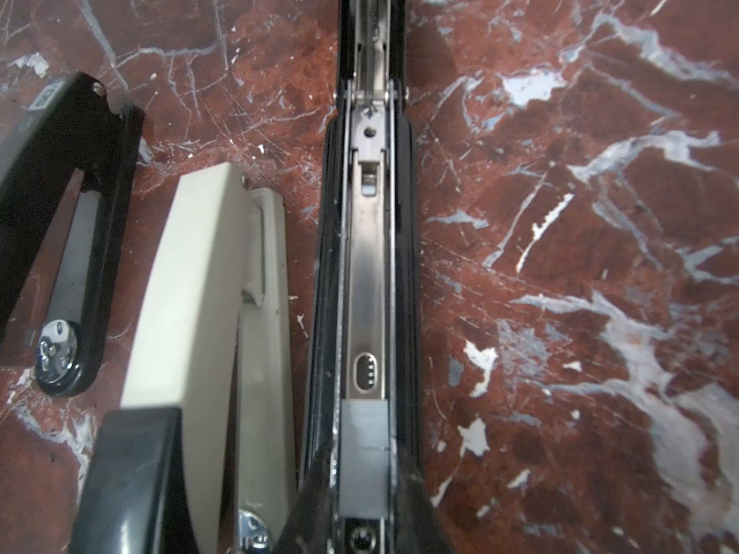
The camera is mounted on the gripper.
Tell which is farther away: the beige stapler near [205, 287] or the closed black stapler near [22, 230]. Return JSON.
Answer: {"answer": "closed black stapler"}
Can you measure the beige stapler near [205, 287] to the surface at [651, 91] in cm? Return JSON.
Answer: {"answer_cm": 16.4}
Depth reading at the surface at [475, 322] in cm? Return JSON.
Answer: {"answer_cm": 11.2}
What distance separates the surface at [627, 502] from the camera in cm? Return JSON.
Answer: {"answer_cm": 9.2}
the camera and the surface at [702, 460] more than 5 cm apart? Return JSON.
Answer: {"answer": true}
depth of the surface at [281, 377]
Give it in cm. Return JSON.
Answer: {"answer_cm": 12.0}
How far from the closed black stapler near [22, 230] is the surface at [527, 430] in cm? Return JSON.
Answer: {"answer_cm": 20.6}
I want to know how far the surface at [580, 103] is from the camera. Give it in cm. Return JSON.
Answer: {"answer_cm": 11.9}
